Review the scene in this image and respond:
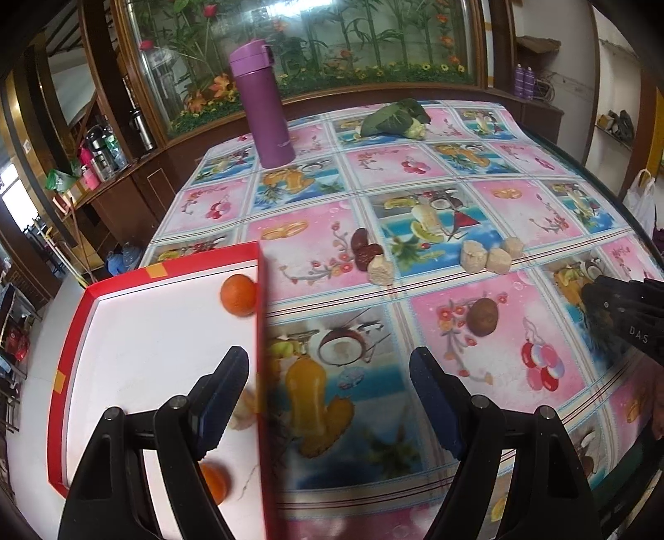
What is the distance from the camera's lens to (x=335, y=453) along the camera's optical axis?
0.434 feet

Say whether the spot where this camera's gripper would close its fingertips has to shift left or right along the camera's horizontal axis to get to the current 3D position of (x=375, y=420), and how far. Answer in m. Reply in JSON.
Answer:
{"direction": "right", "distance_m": 0.029}

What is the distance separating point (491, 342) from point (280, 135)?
405 mm

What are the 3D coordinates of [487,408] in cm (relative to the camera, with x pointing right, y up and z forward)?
(5.1, -4.1, 6.4)

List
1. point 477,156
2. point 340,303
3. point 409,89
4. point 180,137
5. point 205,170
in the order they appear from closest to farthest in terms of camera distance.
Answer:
point 340,303 < point 477,156 < point 205,170 < point 409,89 < point 180,137

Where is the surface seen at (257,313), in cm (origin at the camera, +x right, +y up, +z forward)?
(-5.0, -2.3, 17.5)

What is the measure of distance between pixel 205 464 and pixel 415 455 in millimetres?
140

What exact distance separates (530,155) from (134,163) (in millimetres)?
1707

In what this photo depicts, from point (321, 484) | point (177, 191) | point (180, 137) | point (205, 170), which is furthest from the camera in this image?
point (177, 191)

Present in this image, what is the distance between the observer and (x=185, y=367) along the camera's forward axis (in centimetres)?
17.8

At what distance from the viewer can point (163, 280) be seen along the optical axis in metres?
0.24

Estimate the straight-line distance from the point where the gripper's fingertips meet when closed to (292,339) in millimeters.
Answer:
67

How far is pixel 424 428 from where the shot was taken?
5.22 inches

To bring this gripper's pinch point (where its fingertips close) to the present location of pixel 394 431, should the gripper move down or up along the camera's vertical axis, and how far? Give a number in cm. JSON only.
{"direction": "down", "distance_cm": 5.8}

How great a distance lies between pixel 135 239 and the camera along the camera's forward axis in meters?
1.28

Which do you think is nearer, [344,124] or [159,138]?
[344,124]

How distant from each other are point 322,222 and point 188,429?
24.5cm

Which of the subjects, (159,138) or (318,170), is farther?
(159,138)

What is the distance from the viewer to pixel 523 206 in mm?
246

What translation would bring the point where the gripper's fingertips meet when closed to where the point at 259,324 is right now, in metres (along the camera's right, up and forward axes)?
(-0.049, 0.004, 0.042)

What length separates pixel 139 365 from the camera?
18.0 centimetres

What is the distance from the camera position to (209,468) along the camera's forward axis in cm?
11.5

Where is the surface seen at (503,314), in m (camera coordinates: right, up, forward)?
(0.140, -0.026, 0.170)

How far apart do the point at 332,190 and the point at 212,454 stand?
12.20 inches

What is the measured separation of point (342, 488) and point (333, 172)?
0.37 meters

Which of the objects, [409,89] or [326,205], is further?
[409,89]

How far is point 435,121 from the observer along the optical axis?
0.44 meters
